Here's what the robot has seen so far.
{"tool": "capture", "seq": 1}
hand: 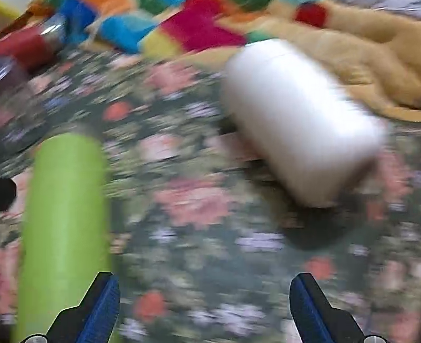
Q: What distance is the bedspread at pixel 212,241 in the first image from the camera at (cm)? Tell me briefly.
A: The depth is 24.0 centimeters.
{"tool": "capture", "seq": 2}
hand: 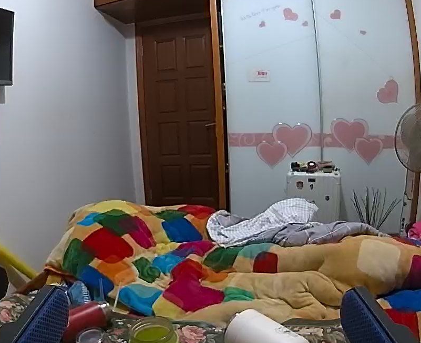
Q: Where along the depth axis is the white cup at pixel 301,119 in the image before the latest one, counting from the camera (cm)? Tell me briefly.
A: About 21.8 centimeters from the camera.
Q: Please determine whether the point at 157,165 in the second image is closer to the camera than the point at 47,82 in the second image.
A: no
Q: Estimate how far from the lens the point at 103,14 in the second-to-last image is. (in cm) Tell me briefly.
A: Estimated at 63.6 centimeters.
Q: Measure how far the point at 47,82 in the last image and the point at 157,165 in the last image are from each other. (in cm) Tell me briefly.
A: They're about 153.6 centimeters apart.
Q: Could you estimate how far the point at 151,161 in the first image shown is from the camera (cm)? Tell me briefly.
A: It's 28.6 centimeters away.
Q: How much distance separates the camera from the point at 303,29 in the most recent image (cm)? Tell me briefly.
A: The camera is 219.3 centimeters from the point at 303,29 in the most recent image.
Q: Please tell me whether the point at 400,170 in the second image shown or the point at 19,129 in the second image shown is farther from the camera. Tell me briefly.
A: That's the point at 400,170 in the second image shown.
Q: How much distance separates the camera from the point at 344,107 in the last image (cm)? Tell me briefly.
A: The camera is 221.6 centimeters from the point at 344,107 in the last image.
